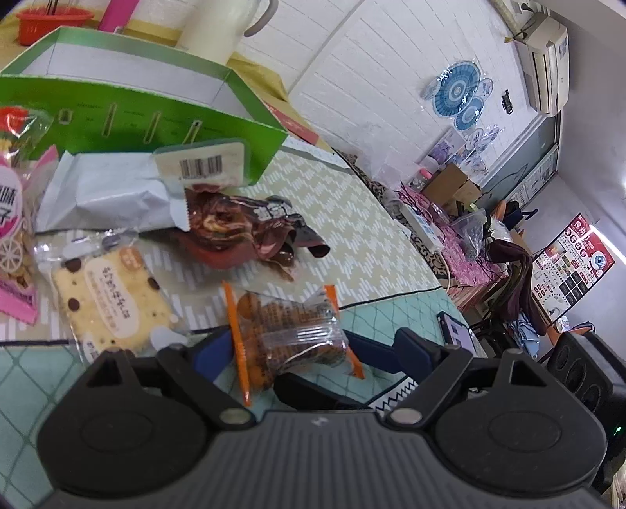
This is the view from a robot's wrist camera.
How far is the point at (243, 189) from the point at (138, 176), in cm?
It comes to 12.7 centimetres.

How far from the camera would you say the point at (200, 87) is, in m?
Around 0.340 metres.

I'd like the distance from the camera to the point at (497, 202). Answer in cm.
253.1 centimetres, roughly.

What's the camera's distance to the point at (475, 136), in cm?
Looks like 141.0 centimetres.

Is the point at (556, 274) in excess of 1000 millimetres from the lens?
yes

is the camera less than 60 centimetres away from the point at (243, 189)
yes

